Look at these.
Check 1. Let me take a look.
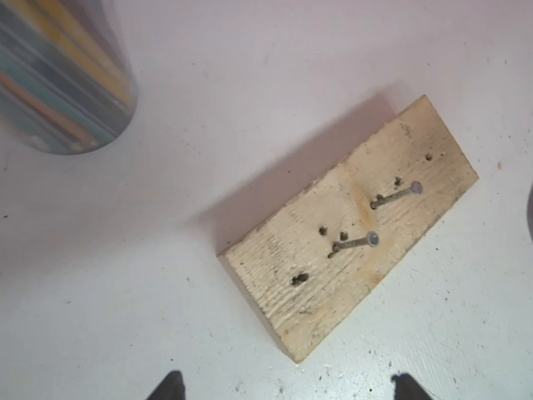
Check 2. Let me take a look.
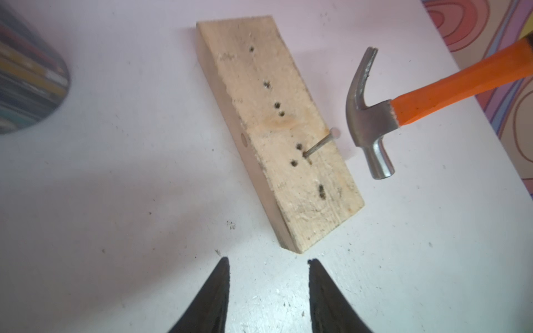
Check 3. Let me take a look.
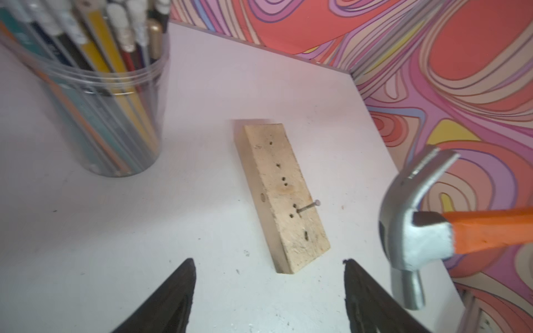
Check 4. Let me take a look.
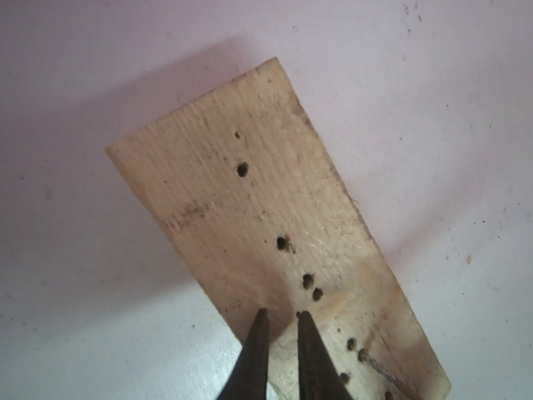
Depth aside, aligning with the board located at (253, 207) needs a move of 1.2 cm left and 3.9 cm up.
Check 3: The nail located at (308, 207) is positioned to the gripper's right.
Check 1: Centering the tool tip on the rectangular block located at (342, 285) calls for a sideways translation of 3.8 cm right.
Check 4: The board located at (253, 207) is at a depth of 10.0 cm.
